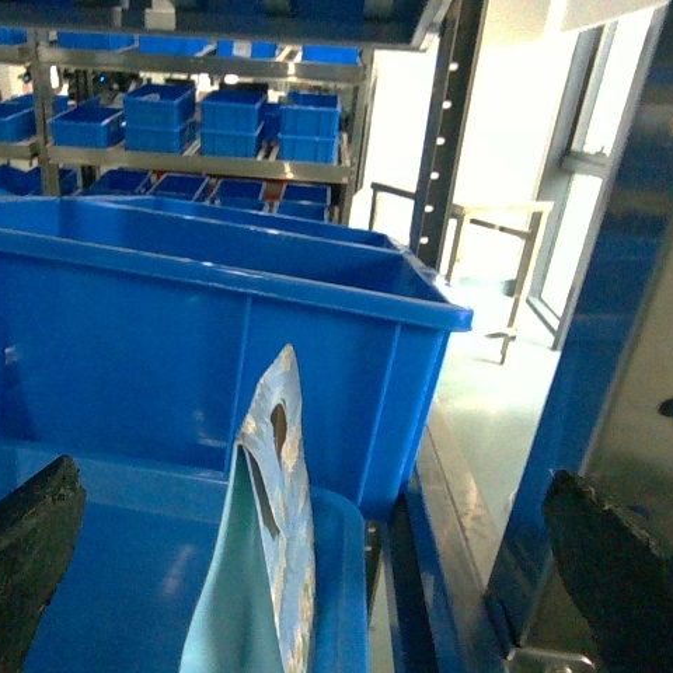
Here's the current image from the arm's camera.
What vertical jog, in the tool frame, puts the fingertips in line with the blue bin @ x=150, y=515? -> It's 23.3 centimeters down.
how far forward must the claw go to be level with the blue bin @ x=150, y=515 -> Approximately 20.9 centimeters.
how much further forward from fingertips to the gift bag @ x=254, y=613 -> 4.3 centimeters in the pointing direction.
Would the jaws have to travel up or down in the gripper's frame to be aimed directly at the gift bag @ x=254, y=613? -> You'd move down.
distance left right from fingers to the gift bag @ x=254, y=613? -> I'd say 1.2 centimeters left.
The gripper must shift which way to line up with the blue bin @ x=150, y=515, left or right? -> Left for the blue bin @ x=150, y=515.
